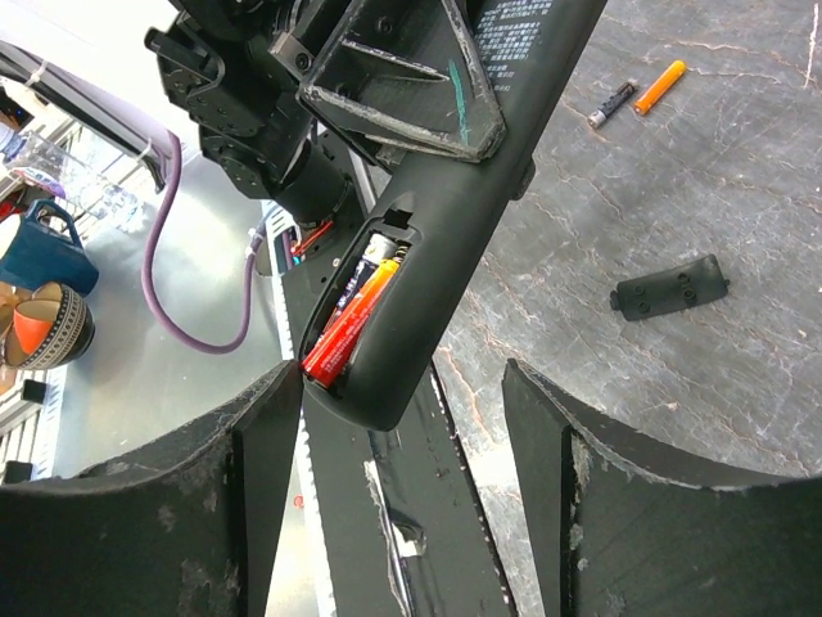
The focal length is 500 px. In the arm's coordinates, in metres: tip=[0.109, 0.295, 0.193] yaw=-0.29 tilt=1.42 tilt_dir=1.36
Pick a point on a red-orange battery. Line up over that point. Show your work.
Red-orange battery: at (326, 360)
Spot straight below the gripper: (401, 370)
Offset right in the picture ≈ -0.019 m
Offset up in the picture ≈ 0.004 m
Picture right, in the arm's axes = (cos(yaw), sin(yaw)) = (cos(-0.29), sin(-0.29)) = (0.958, -0.286)
Picture up, in the arm's axes = (-sin(yaw), cos(yaw)) = (0.286, 0.958)
Move = offset right × picture right + offset up × picture up = -0.019 × (0.958, -0.286) + 0.004 × (0.286, 0.958) = (-0.017, 0.009) m
New position = tip + move = (0.109, 0.295) + (-0.017, 0.009) = (0.092, 0.304) m
Length of the move = √((-0.017)² + 0.009²) = 0.019 m
Lined up to begin with (within 0.02 m)? 0.019 < 0.02, so yes
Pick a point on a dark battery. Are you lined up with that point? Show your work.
Dark battery: at (626, 90)
Spot straight below the gripper: (401, 370)
Offset right in the picture ≈ 0.097 m
Offset up in the picture ≈ 0.260 m
Picture right, in the arm's axes = (cos(yaw), sin(yaw)) = (cos(-0.29), sin(-0.29)) = (0.958, -0.286)
Picture up, in the arm's axes = (-sin(yaw), cos(yaw)) = (0.286, 0.958)
Move = offset right × picture right + offset up × picture up = 0.097 × (0.958, -0.286) + 0.260 × (0.286, 0.958) = (0.167, 0.221) m
New position = tip + move = (0.109, 0.295) + (0.167, 0.221) = (0.276, 0.516) m
Length of the move = √(0.167² + 0.221²) = 0.277 m
Lined up (within 0.02 m)? 0.277 ≥ 0.02, so no
